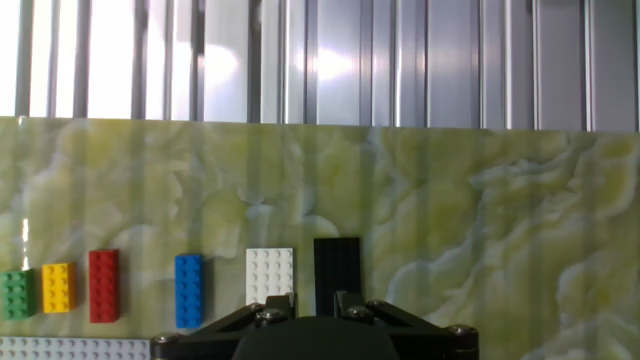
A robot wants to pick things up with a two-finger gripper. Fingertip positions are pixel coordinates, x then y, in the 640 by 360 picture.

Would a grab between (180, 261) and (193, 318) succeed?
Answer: No

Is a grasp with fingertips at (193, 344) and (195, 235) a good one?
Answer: Yes

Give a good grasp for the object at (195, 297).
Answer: [[160, 290], [220, 288]]

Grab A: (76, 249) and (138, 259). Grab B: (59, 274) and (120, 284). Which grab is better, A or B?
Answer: A

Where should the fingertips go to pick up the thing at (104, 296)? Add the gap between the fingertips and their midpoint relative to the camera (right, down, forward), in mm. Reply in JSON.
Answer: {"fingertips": [[102, 338], [109, 231]], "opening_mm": 71, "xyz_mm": [-147, 74, 307]}

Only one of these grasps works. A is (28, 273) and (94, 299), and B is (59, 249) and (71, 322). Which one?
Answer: B

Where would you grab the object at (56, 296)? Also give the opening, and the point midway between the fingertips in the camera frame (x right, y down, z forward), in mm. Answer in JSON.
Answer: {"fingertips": [[52, 249], [69, 323]], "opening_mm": 51, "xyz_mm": [-177, 75, 307]}

